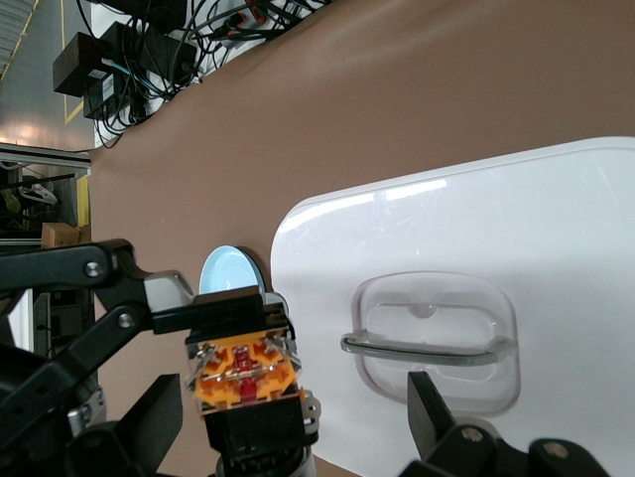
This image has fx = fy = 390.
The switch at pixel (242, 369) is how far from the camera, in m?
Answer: The switch at pixel (242, 369) sits about 0.154 meters away.
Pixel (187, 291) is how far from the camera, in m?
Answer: Pixel (187, 291) sits about 0.151 meters away.
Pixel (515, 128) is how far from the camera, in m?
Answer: Pixel (515, 128) sits about 0.376 meters away.
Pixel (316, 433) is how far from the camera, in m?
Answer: Pixel (316, 433) sits about 0.163 meters away.
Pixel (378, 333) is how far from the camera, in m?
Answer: Pixel (378, 333) sits about 0.303 meters away.
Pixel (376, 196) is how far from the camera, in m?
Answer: Pixel (376, 196) sits about 0.304 meters away.
